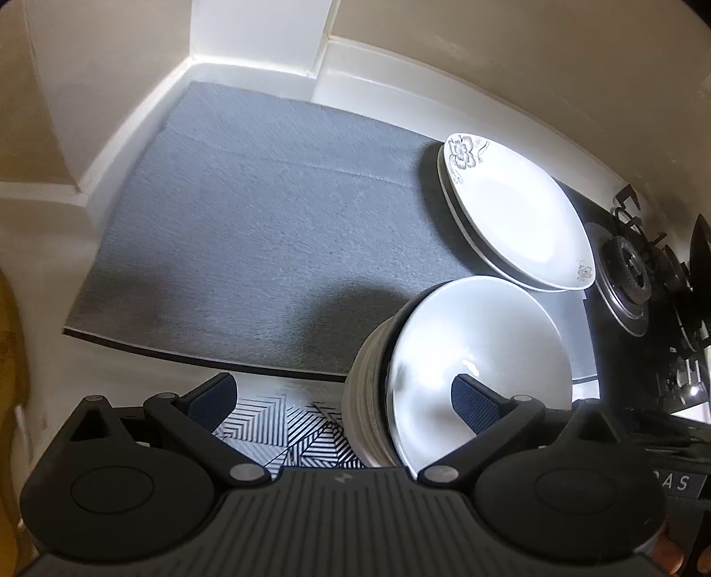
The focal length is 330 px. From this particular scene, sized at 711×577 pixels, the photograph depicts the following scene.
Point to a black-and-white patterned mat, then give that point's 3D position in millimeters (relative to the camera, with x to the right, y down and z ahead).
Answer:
(293, 426), at (-36, 87, 205)

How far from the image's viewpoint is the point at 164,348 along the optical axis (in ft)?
0.662

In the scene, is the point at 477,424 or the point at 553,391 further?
the point at 553,391

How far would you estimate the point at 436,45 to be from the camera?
15.06 inches

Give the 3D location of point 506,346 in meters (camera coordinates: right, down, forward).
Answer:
(0.095, 0.030, 0.178)

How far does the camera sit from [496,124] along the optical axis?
0.478m

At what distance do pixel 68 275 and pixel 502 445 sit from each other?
295 millimetres

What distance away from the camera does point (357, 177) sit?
0.323m

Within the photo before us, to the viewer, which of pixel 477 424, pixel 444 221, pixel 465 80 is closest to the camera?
pixel 477 424

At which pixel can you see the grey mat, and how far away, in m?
(266,231), 0.266 m

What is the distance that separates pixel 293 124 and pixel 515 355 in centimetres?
31.6

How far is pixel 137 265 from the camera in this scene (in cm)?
21.6

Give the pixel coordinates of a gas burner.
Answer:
[630,275]

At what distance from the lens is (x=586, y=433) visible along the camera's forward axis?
0.072 m

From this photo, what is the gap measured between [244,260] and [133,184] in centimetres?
12.9

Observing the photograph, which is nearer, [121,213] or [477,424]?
[477,424]

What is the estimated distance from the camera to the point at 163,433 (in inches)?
3.00

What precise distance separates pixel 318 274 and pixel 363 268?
39 millimetres

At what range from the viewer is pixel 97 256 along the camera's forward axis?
20.3 cm

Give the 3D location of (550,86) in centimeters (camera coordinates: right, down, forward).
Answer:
(35.3, -36.2, 40.1)
